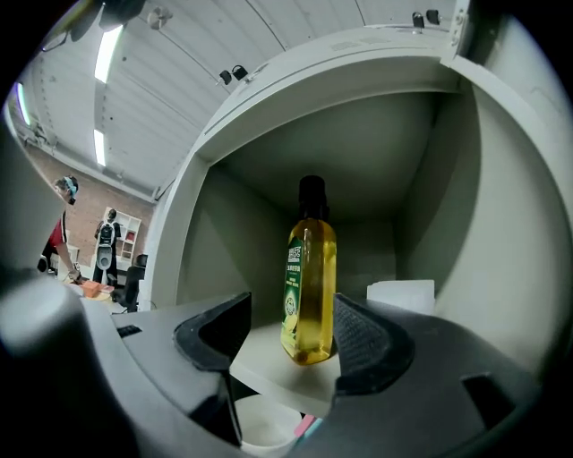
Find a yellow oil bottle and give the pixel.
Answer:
[309,286]

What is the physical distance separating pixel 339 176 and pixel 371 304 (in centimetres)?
17.6

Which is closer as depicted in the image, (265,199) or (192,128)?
(265,199)

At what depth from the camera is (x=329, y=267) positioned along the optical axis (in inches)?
5.03

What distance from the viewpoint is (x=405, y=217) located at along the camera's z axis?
240 millimetres

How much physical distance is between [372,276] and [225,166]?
0.421m

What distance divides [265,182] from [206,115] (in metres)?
2.022

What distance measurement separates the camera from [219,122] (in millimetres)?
128

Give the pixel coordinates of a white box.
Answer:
[400, 293]

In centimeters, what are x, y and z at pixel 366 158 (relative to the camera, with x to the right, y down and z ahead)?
(9.9, -8.9, 14.9)

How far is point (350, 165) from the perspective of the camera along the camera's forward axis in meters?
0.166

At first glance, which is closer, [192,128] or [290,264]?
[290,264]

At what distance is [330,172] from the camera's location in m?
0.183

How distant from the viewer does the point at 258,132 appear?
0.111 metres

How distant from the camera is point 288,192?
0.246m

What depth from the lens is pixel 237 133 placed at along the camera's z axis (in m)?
0.114

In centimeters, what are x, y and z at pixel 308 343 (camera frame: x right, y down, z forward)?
(1.8, 10.7, 10.2)

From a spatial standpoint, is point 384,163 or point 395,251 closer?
point 384,163

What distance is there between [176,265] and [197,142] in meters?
0.164
